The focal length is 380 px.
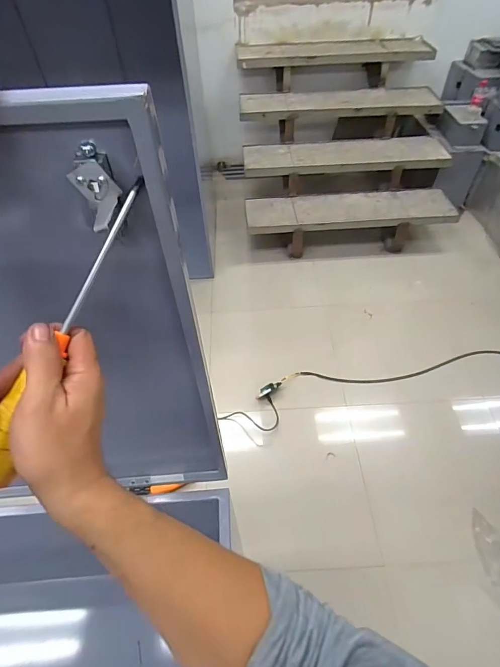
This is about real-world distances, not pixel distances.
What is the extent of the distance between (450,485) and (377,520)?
0.292 m

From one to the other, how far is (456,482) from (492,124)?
1850mm

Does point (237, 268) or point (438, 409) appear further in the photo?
point (237, 268)

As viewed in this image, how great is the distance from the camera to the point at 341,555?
4.673ft

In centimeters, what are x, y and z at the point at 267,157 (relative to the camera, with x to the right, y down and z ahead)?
(10.1, -99.7, 214.2)

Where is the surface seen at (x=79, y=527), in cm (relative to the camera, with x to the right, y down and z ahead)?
(-11.3, 12.9, 25.1)

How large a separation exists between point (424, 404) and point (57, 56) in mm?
2419

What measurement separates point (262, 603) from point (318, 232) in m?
2.012

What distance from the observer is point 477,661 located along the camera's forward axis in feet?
3.807

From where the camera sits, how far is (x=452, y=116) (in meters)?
2.043

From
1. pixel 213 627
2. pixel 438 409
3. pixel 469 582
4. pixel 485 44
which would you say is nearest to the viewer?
pixel 213 627

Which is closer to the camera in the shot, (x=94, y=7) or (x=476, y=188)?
(x=94, y=7)

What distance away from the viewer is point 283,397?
167.2 centimetres

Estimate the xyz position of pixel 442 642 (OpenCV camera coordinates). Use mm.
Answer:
(606, 970, 1191)

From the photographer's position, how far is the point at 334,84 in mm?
2187

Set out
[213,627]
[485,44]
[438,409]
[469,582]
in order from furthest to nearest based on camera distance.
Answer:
[485,44] → [438,409] → [469,582] → [213,627]

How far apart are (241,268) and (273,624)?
2.216m

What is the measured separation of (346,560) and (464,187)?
2.095 meters

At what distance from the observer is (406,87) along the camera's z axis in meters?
2.308

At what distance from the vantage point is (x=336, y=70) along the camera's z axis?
2.142 meters

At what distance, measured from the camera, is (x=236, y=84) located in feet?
7.914

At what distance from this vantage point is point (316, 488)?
1.552 meters

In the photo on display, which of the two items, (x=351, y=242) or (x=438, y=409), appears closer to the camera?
(x=438, y=409)
